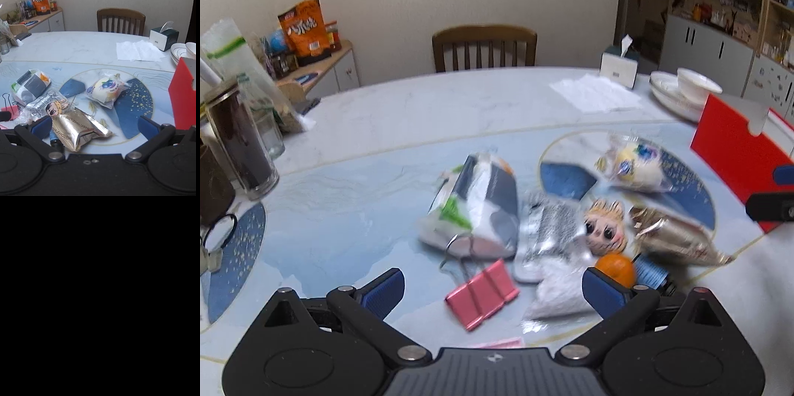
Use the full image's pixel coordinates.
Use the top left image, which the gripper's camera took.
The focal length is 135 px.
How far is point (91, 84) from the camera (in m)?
0.377
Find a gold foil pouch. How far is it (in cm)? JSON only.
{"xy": [79, 128], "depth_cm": 22.0}
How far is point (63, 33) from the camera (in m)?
0.689
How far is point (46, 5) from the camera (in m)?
1.011
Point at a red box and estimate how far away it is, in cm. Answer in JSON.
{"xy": [189, 99], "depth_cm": 21.9}
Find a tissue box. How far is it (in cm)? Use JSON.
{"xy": [164, 36], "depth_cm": 47.3}
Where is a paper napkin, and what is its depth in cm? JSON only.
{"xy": [138, 50], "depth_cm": 50.9}
